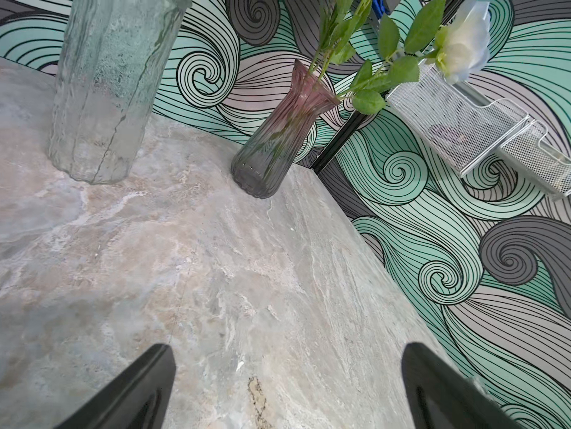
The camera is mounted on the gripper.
**I want to know how far the surface at (x=426, y=232) is from the camera. Round it. Tell me briefly.**
Somewhere near 27 inches.

**Work out which of the surface at (x=518, y=238) and the surface at (x=152, y=267) is closer to the camera. Answer in a sentence.**
The surface at (x=152, y=267) is nearer the lens.

**Distance of the surface at (x=152, y=267) relative to the surface at (x=274, y=295)? Round it. Tell me briefly.**
About 6 inches apart.

**Guess how far the surface at (x=539, y=398) is from the lens. Round it. Tell me briefly.**
Estimated at 21 inches.

**Report the depth value at the surface at (x=508, y=40). Round it. Answer in a sentence.**
It's about 23 inches away.

